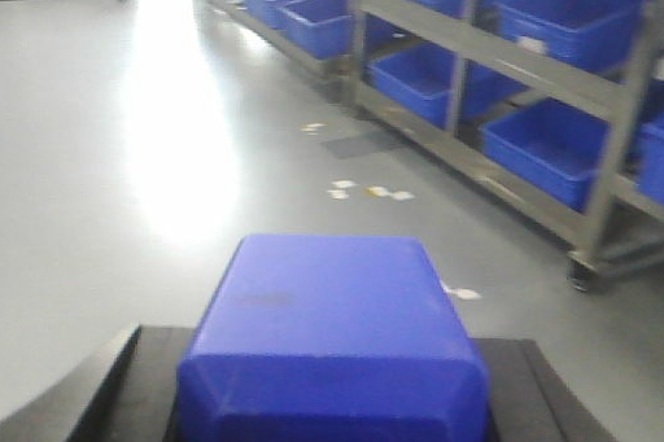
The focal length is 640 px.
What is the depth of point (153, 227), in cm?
202.0
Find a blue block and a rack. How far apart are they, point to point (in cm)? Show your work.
Blue block: at (332, 373), depth ~ 8.3 cm
Rack: at (611, 101), depth ~ 148.6 cm
Difference across the image ~ 76.1 cm
Depth difference = 148.6 - 8.3 = 140.3 cm
Total distance = sqrt(difference across the image**2 + depth difference**2) = sqrt(76.1**2 + 140.3**2) = 159.6 cm
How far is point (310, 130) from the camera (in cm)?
268.6
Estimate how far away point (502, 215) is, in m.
2.07
